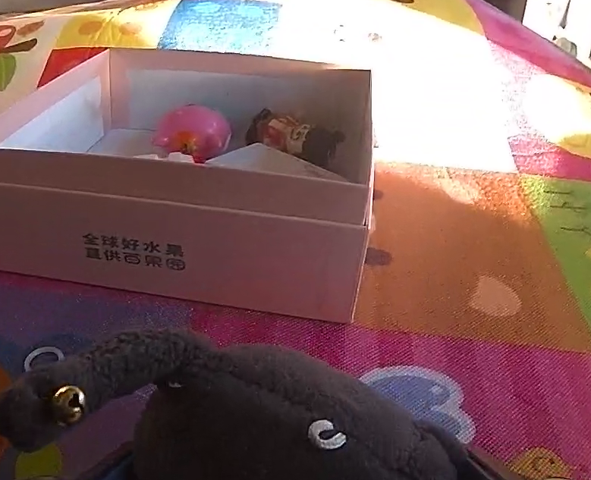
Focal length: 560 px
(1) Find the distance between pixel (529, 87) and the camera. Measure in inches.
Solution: approx. 18.8 in
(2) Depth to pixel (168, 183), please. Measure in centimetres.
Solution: approx. 22.5 cm
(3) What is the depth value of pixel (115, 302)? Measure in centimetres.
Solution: approx. 24.8 cm
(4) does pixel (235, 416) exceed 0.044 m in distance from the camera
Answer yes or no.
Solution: yes
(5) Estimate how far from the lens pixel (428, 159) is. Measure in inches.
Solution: approx. 16.1 in
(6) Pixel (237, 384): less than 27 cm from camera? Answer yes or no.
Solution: yes
